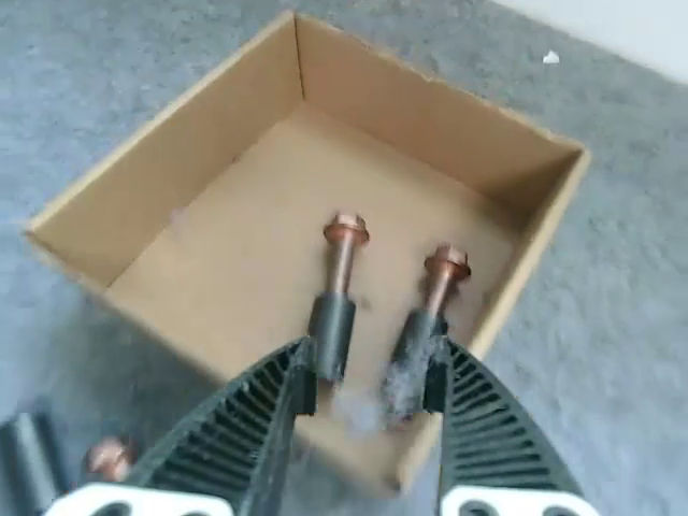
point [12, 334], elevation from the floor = 0.0 inches
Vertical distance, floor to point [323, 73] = 1.1 inches
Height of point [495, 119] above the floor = 1.8 inches
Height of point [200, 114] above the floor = 1.7 inches
